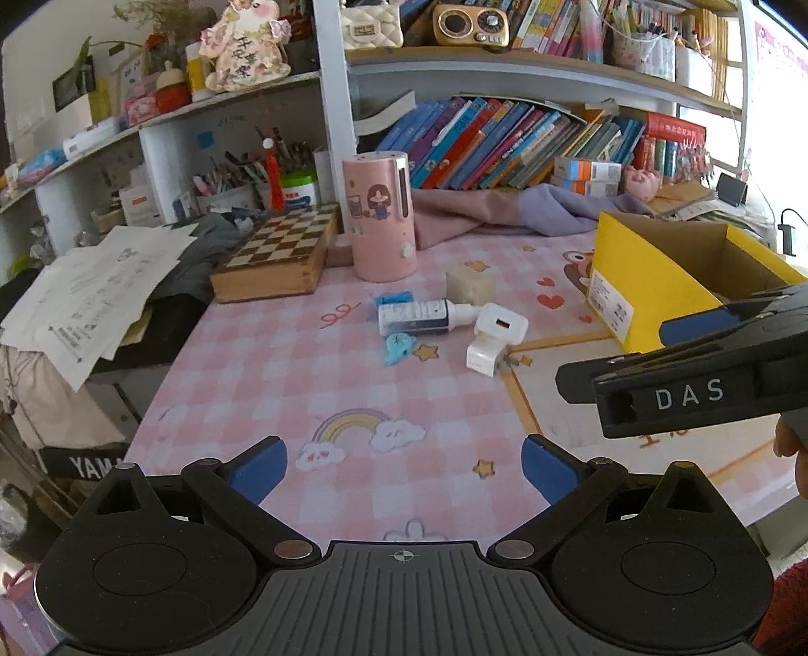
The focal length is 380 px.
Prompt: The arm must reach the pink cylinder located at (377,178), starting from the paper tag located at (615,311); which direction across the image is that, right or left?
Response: left

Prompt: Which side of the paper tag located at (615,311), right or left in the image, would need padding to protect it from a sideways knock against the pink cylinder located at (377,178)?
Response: left

